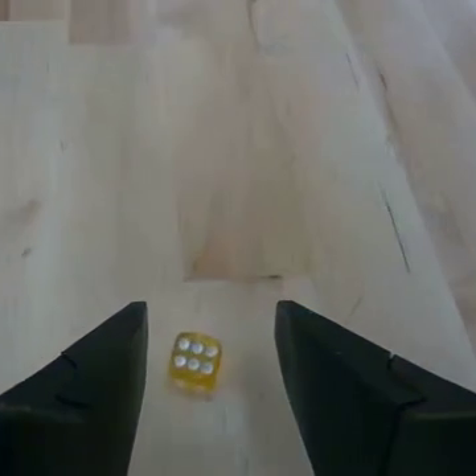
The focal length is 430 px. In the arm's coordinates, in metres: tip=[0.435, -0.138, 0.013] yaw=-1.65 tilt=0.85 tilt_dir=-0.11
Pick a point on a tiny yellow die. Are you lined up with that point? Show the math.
Tiny yellow die: at (196, 351)
Going straight down, the gripper lands at: (206, 345)
Gap right in the image ~ -0.004 m
Gap up in the image ~ -0.001 m
Image right, in the arm's axes = (cos(yaw), sin(yaw)) = (cos(-1.65), sin(-1.65)) = (-0.079, -0.997)
Image up, in the arm's axes = (-sin(yaw), cos(yaw)) = (0.997, -0.079)
Move = gap right * image right + gap up * image up = -0.004 * (-0.079, -0.997) + (-0.001) * (0.997, -0.079) = (-0.001, 0.004) m
Goal = tip + move = (0.435, -0.138) + (-0.001, 0.004) = (0.434, -0.134) m
Length of the move = sqrt((-0.001)**2 + 0.004**2) = 0.004 m
Lined up (within 0.02 m)? 0.004 < 0.02, so yes
